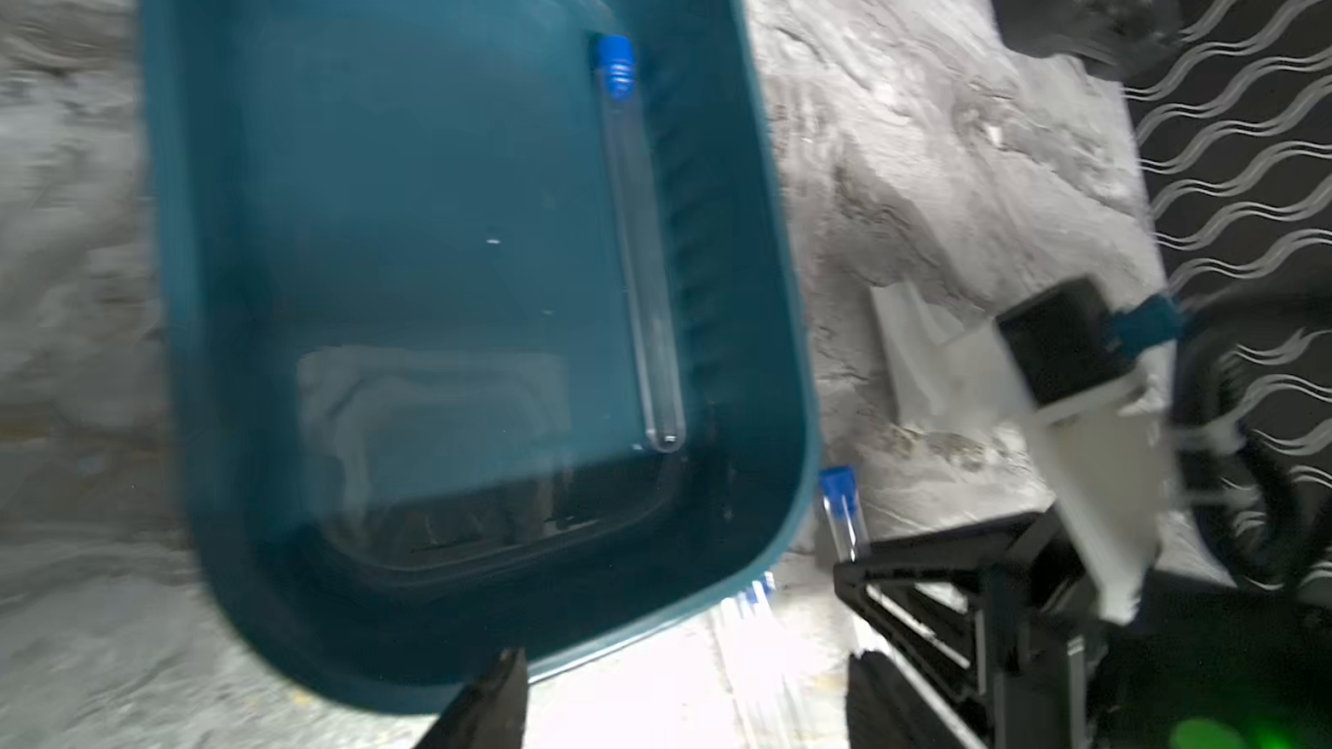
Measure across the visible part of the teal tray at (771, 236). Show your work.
True size ≈ 16.4 cm
Edges: (163, 309), (789, 251)
Size in the image = √((789 − 163)² + (309 − 251)²) = 629 px
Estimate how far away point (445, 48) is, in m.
0.205
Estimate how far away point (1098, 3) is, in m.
0.431
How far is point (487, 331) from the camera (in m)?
0.200
